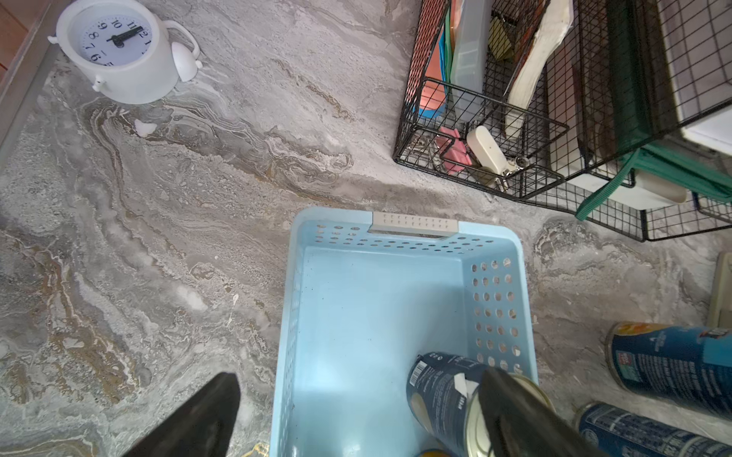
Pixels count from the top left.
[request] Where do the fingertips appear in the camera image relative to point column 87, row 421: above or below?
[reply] The fingertips appear above point column 87, row 421 in the camera image.
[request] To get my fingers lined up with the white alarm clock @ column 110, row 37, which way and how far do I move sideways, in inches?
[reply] My estimate is 9.6 in left.
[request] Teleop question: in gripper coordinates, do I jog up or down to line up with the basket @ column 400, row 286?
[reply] The gripper should go down.
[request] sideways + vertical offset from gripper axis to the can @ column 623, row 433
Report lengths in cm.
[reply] Move the gripper 26.7 cm right and 19.7 cm down.
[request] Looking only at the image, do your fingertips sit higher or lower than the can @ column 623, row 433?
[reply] In the image, the fingertips appear higher than the can @ column 623, row 433.
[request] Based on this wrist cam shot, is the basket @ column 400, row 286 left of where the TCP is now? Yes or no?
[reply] No.
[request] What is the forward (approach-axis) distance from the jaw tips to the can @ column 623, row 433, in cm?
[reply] About 8.2 cm along the axis.
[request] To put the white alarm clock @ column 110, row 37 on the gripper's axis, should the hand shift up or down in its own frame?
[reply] It's up.
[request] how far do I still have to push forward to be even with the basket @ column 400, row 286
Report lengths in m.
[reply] 0.171 m ahead.
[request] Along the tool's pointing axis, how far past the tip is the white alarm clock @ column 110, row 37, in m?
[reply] About 0.244 m.
